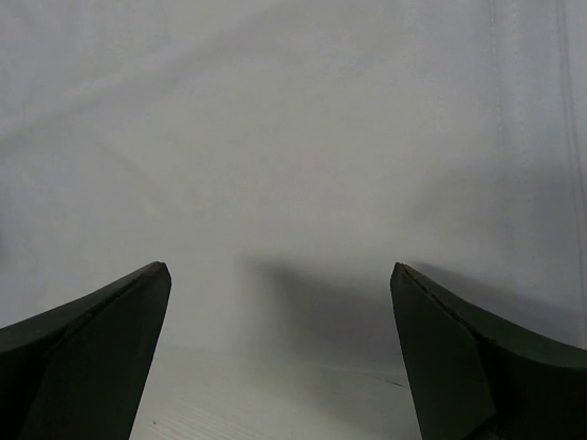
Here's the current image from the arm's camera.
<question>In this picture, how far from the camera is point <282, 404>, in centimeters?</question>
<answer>~20.8 centimeters</answer>
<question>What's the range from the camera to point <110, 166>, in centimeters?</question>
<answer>~24.0 centimeters</answer>
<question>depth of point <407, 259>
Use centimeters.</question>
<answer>~16.2 centimeters</answer>
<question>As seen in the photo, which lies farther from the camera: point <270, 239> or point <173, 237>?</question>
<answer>point <173, 237></answer>
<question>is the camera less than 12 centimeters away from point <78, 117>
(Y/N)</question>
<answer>N</answer>
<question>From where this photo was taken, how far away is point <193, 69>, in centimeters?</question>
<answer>~19.8 centimeters</answer>
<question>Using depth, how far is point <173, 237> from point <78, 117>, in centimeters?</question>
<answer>~9.6 centimeters</answer>
